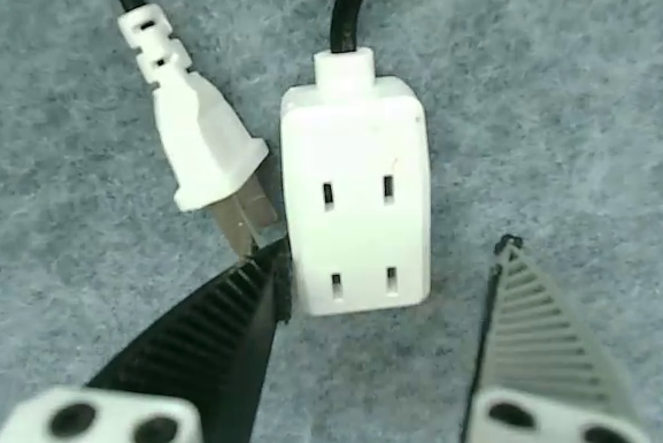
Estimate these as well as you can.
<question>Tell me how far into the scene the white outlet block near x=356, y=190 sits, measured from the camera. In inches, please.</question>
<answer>4.1</answer>
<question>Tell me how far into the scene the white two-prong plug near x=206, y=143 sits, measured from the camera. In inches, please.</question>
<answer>3.9</answer>
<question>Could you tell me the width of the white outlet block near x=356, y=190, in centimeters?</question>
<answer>3.0</answer>
